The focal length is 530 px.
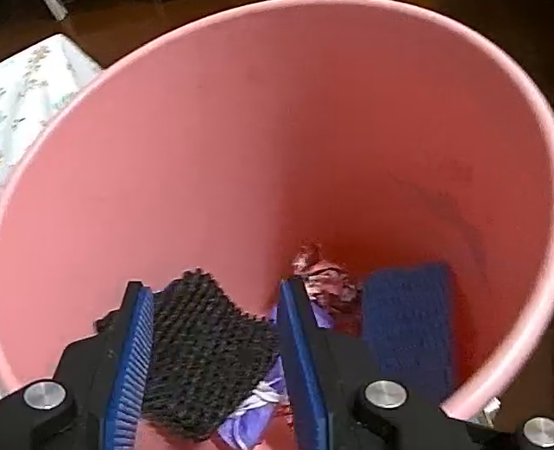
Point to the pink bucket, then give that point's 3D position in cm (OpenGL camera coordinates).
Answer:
[280, 125], at (0.2, 5.5, -29.3)

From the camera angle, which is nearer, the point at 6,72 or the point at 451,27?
the point at 451,27

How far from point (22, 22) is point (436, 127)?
1792 millimetres

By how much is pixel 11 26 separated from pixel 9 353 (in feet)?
6.016

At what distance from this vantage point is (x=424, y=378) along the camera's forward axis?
281mm

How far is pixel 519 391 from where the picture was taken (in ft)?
1.892

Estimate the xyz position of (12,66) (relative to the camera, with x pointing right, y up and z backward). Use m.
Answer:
(-0.194, 0.115, -0.345)

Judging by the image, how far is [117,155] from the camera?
0.258 meters

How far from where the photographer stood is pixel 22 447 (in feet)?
0.210

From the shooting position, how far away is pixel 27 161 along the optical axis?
0.219 metres

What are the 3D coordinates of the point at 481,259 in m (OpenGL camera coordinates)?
(0.104, -0.019, -0.257)

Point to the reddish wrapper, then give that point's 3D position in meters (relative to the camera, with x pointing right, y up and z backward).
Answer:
(323, 281), at (0.029, -0.035, -0.326)

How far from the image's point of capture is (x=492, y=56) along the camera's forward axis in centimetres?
18.5

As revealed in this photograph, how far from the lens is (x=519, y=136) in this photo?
180 mm

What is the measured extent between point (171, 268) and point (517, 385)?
48.3 cm

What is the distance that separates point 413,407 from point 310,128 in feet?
0.751

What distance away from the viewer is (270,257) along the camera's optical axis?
362 millimetres

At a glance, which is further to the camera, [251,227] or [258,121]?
[251,227]

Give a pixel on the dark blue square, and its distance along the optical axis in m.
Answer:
(409, 332), 0.301 m

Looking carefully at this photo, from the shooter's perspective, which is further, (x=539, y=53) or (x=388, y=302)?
(x=539, y=53)
